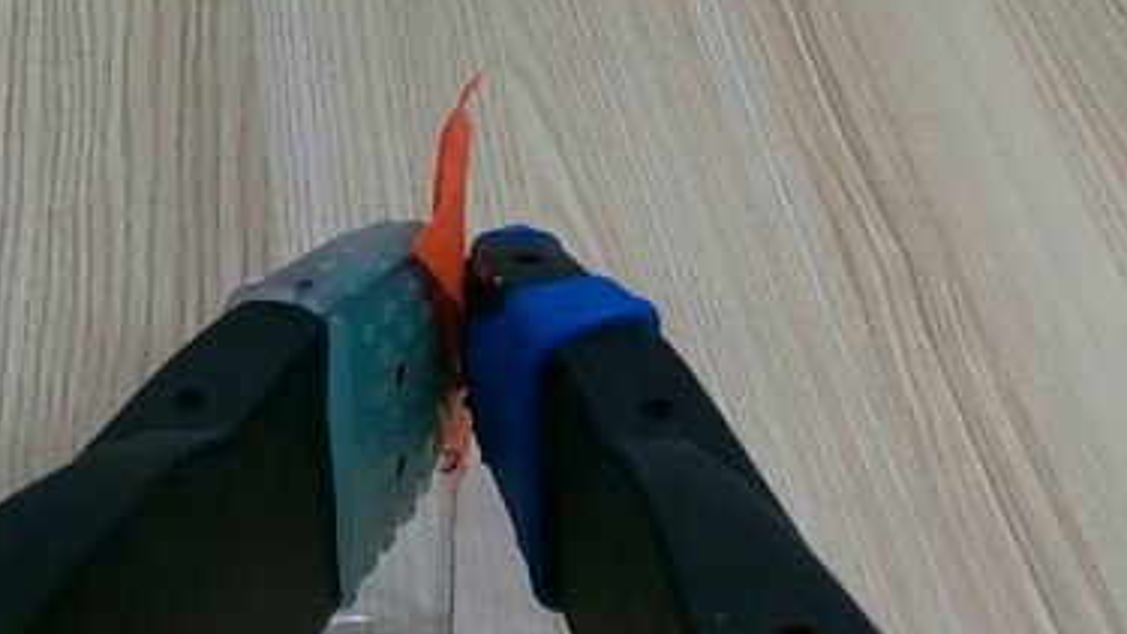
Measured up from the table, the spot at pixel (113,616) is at 0.215 m.
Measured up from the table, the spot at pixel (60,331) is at 0.000 m.
